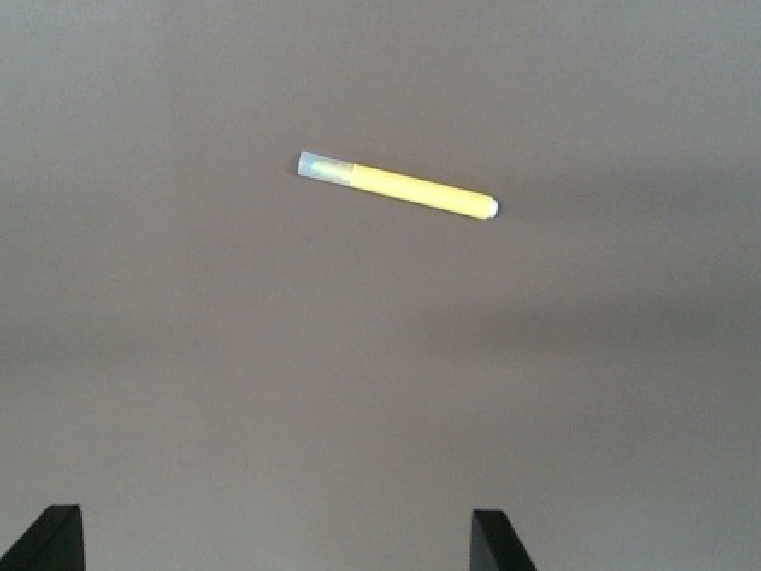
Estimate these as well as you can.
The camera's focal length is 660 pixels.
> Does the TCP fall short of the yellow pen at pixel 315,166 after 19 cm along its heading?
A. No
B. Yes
B. Yes
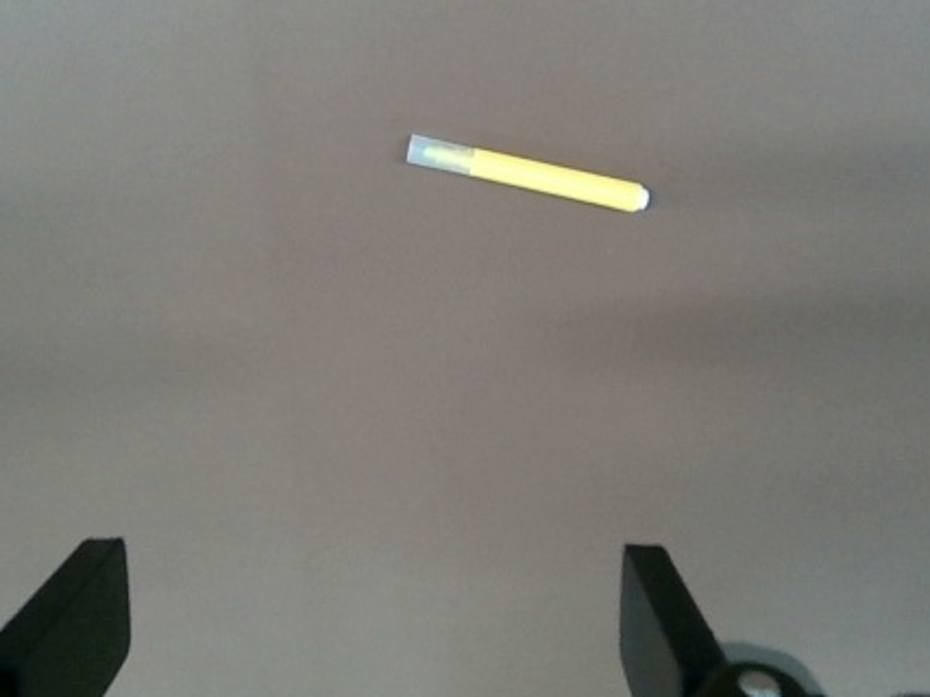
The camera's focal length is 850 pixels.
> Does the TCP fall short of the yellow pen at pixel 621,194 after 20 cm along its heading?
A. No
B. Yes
B. Yes
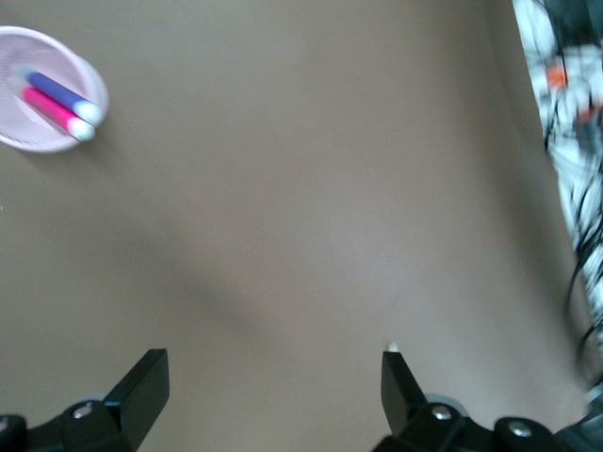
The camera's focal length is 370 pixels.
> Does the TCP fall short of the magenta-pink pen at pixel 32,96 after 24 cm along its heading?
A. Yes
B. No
B. No
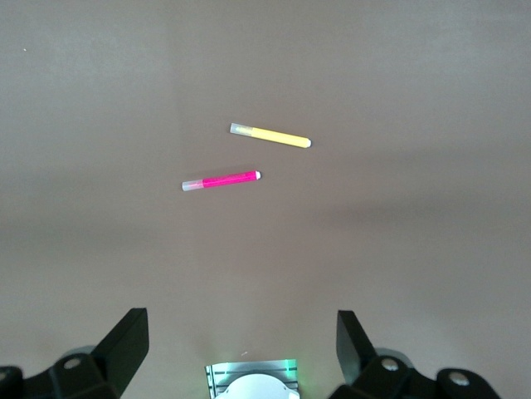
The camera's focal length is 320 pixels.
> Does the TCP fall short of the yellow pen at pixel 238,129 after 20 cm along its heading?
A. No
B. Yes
B. Yes
